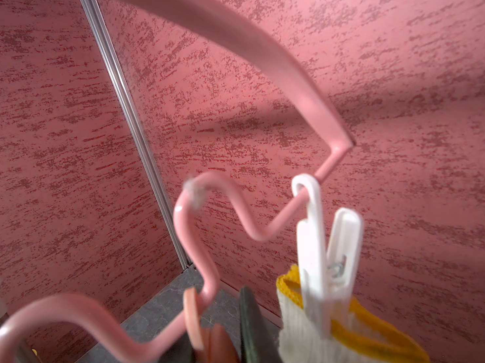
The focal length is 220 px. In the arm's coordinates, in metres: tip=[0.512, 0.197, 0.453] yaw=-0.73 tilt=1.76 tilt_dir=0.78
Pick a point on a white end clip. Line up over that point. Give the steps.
White end clip: at (327, 267)
Where the gripper would land: (223, 301)
Offset right in the picture ≈ 0.046 m
Offset up in the picture ≈ 0.002 m
Picture right, in the arm's axes = (cos(yaw), sin(yaw)) = (cos(-0.73), sin(-0.73)) = (0.745, -0.667)
Picture up, in the arm's axes = (-sin(yaw), cos(yaw)) = (0.667, 0.745)
Move = offset right * picture right + offset up * picture up = 0.046 * (0.745, -0.667) + 0.002 * (0.667, 0.745) = (0.036, -0.029) m
Goal = tip + move = (0.512, 0.197) + (0.036, -0.029) = (0.548, 0.168) m
Distance to move = sqrt(0.036^2 + (-0.029)^2) = 0.046 m
Already lined up (within 0.02 m)? 0.046 >= 0.02, so no
